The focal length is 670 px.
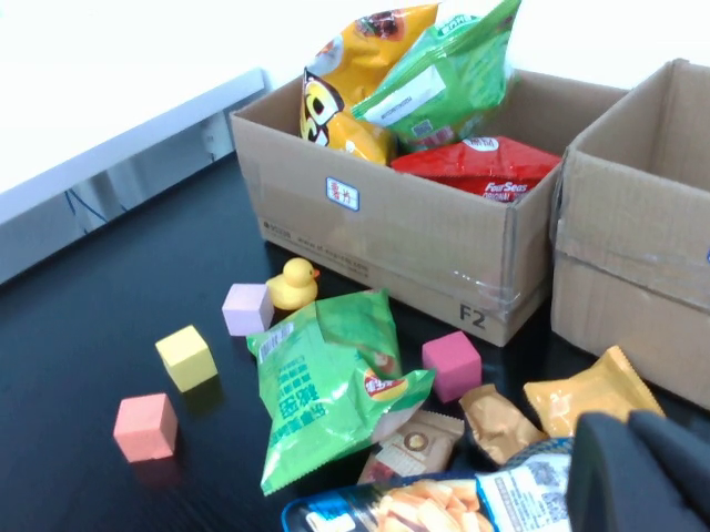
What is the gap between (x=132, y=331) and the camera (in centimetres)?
64.8

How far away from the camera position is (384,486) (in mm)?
442

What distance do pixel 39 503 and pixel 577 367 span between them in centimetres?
44.1

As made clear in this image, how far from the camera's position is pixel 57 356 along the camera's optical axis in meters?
0.63

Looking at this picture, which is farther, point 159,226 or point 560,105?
point 159,226

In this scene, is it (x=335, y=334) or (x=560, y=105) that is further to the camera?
(x=560, y=105)

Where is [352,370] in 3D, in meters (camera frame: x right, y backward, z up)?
(0.000, -0.465, -0.062)

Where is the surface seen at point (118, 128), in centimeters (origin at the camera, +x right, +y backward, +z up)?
(-30.4, -87.9, 19.9)

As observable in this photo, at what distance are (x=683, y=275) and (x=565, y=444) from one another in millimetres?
141

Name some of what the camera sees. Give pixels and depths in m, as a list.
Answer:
- yellow cube [186,357]: 0.575 m
- salmon cube [145,427]: 0.520 m
- blue-and-white bag [521,499]: 0.418 m

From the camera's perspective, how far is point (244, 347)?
2.036 feet

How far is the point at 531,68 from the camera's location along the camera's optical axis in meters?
0.67

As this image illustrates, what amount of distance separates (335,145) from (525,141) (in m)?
0.22

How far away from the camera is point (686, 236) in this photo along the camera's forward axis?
0.44m

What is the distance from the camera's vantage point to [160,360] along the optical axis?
24.33 inches

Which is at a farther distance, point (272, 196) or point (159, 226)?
point (159, 226)

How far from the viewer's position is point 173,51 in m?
0.99

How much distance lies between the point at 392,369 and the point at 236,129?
283 mm
